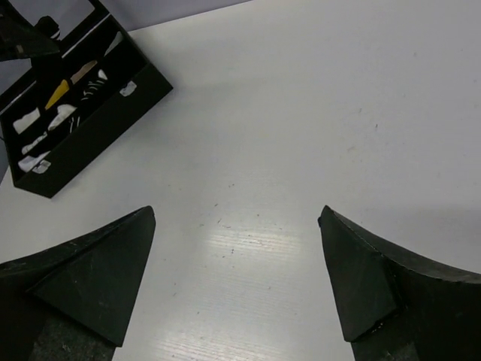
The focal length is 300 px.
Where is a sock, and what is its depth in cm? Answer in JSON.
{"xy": [20, 124], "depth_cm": 67.3}
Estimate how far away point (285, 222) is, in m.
0.416
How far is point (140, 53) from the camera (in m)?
0.562
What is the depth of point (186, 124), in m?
0.554
